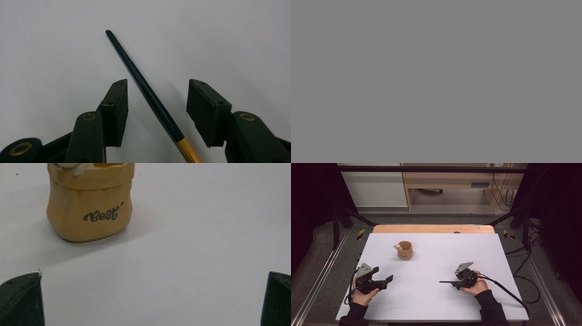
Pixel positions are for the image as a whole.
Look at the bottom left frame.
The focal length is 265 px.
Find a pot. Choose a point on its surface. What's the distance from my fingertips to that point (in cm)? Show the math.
Where the fingertips would meet: pixel (148, 287), depth ≈ 11.4 cm
Pot: pixel (90, 190), depth ≈ 21.9 cm
Forward = object depth - fingertip depth = 21.9 - 11.4 = 10.5 cm
Right of the fingertips ≈ -3.9 cm
Down from the fingertips ≈ -7.4 cm
Straight-line distance = sqrt(forward^2 + right^2 + down^2) = sqrt(10.5^2 + (-3.9)^2 + (-7.4)^2) = 13.4 cm
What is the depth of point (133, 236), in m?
0.276
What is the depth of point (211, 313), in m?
0.219
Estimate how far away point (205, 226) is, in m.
0.297
